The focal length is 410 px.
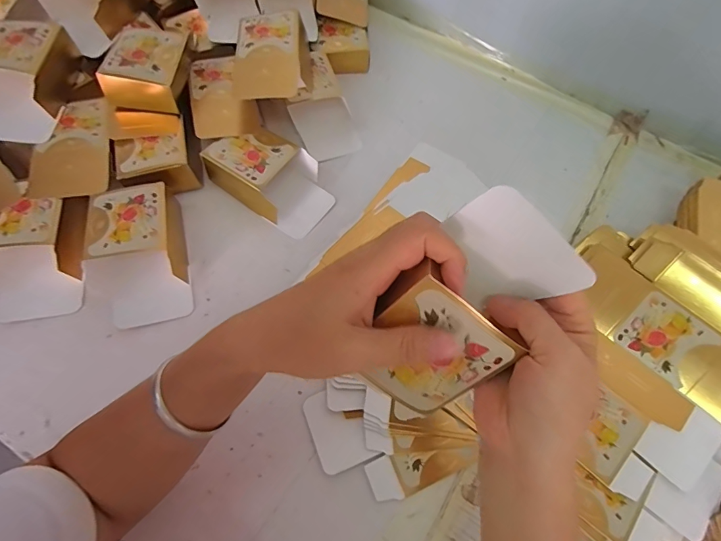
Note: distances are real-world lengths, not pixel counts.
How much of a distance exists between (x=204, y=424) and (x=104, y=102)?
404 millimetres

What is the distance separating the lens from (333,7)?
55.0 centimetres

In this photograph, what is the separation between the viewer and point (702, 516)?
31.9cm

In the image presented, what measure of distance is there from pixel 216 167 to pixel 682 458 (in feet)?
1.745

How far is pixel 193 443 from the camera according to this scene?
292 mm

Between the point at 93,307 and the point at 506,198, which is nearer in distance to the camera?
the point at 506,198

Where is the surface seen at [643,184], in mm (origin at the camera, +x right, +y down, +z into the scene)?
(352, -107, 484)

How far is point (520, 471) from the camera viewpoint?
0.667 ft

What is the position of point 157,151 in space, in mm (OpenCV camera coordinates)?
(-217, -129, 458)

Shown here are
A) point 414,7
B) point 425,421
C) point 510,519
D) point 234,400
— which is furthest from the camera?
point 414,7

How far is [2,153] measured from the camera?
1.630 feet

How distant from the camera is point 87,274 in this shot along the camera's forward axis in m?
0.408

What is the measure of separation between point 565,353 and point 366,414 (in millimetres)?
218

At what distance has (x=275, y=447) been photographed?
366 mm

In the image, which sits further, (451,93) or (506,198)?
(451,93)

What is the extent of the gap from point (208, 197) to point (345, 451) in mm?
318

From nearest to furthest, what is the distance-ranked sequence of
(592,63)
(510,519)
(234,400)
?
(510,519), (234,400), (592,63)

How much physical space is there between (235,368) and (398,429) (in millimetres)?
192

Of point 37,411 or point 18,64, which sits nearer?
point 37,411

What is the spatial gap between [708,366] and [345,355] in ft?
1.144

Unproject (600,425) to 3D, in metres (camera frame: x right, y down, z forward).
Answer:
(0.206, 0.132, 0.336)

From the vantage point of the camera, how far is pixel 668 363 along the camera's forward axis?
35.0cm

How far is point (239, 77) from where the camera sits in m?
0.458
